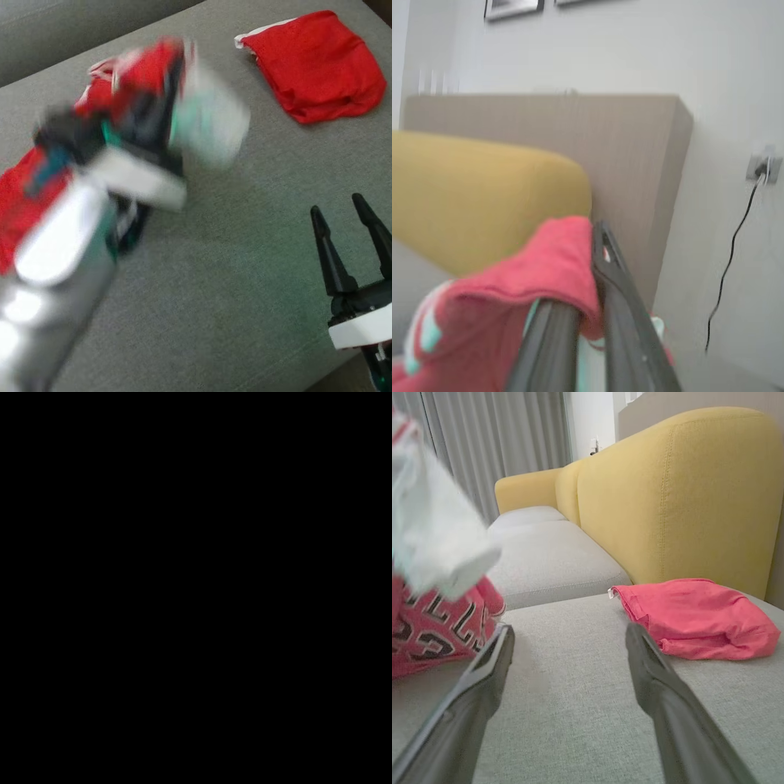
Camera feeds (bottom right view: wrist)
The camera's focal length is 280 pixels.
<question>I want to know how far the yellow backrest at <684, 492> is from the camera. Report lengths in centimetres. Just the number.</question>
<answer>60.2</answer>
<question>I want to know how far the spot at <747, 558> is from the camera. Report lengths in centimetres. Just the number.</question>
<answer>67.6</answer>
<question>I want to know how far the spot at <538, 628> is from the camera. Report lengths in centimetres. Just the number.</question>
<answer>39.2</answer>
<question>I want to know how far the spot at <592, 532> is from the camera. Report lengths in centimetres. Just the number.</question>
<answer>129.7</answer>
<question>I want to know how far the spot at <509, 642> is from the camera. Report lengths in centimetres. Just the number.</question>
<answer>10.0</answer>
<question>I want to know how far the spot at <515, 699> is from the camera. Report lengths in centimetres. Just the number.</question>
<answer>26.1</answer>
